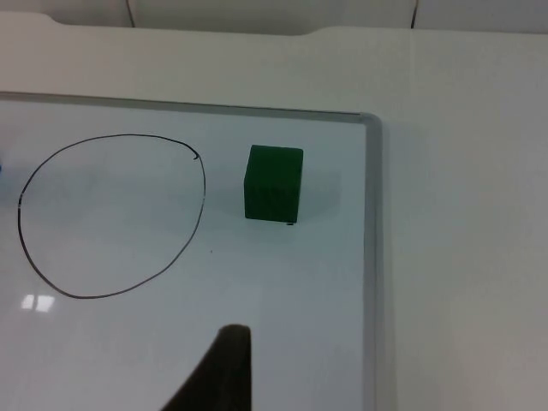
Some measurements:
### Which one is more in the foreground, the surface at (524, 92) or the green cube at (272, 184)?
The green cube at (272, 184).

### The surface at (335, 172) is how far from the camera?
Around 529 mm.

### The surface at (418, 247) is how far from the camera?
Around 470 mm.

